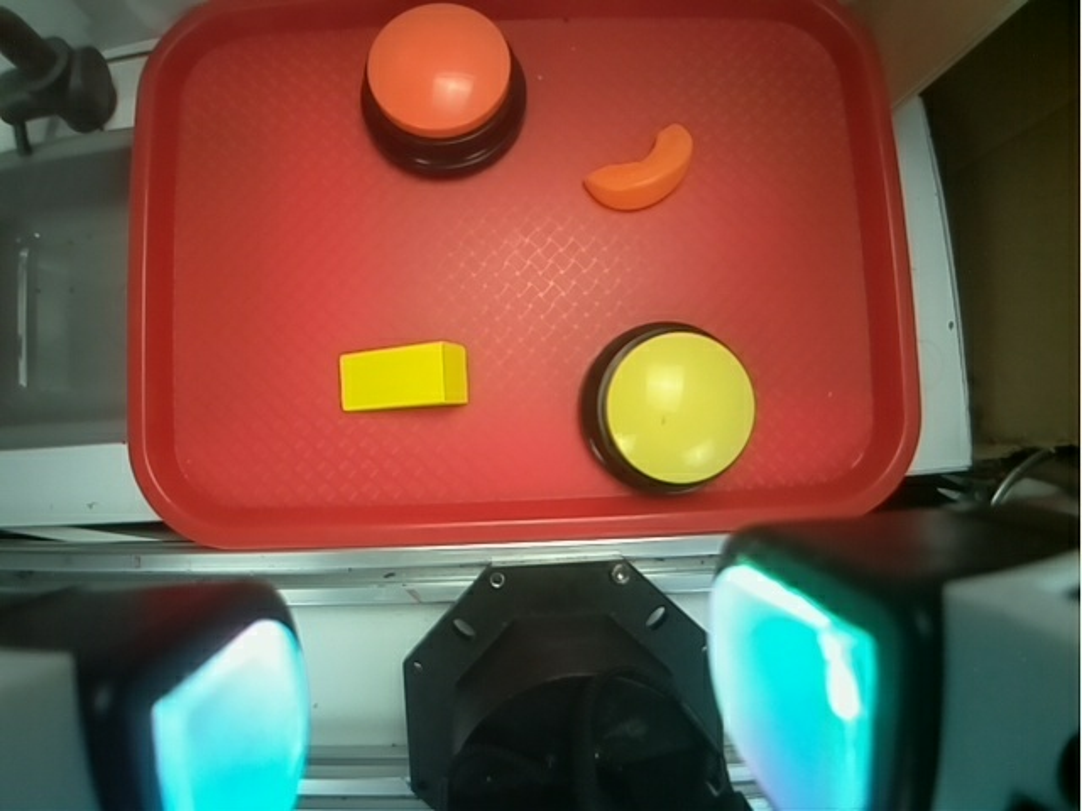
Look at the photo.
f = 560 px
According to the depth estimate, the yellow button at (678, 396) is 0.258 m from the camera.
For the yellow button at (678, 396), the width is 0.070 m.
